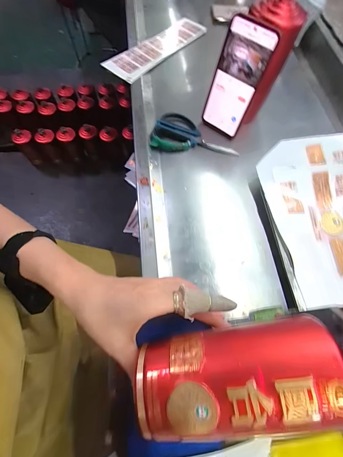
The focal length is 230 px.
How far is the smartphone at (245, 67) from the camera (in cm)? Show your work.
Opposite edges: (259, 21), (213, 128)
True size across the line of sight ≈ 19.7 cm
Size in pixels = sqrt((259 - 213)^2 + (128 - 21)^2) = 116 px
Distance = focal length * true size / size in pixels = 230 * 19.7 / 116 = 39.1 cm
